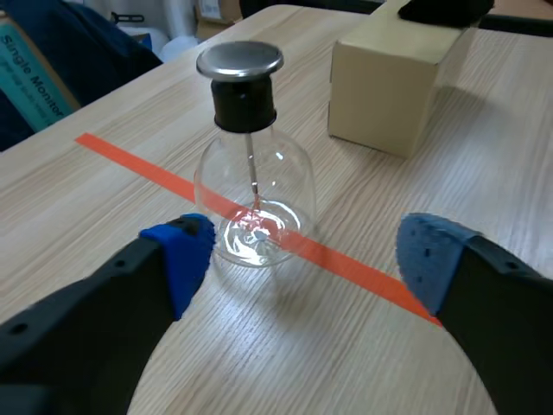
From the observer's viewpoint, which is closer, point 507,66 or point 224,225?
point 224,225

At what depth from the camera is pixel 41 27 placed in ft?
1.527

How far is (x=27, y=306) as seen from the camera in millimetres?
270

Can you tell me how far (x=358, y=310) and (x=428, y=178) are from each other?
16.3cm

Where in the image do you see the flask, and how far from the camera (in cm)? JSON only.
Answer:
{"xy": [252, 185], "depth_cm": 22.8}

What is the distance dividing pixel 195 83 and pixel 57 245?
0.308 metres

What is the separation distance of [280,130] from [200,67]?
23.0 cm

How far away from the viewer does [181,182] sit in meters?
0.356

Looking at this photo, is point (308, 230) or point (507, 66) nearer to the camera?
point (308, 230)

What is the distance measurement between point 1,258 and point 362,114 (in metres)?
0.370

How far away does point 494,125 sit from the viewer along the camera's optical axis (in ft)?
1.255

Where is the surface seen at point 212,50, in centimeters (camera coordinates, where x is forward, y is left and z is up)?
(19.5, 3.9, 9.5)

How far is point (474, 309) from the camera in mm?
91

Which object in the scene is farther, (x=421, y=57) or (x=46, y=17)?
(x=46, y=17)

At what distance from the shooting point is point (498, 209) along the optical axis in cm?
30.0

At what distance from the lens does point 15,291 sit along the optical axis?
280mm

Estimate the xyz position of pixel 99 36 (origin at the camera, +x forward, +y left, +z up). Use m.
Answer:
(0.561, 0.300, 0.298)

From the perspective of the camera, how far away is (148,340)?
93 millimetres
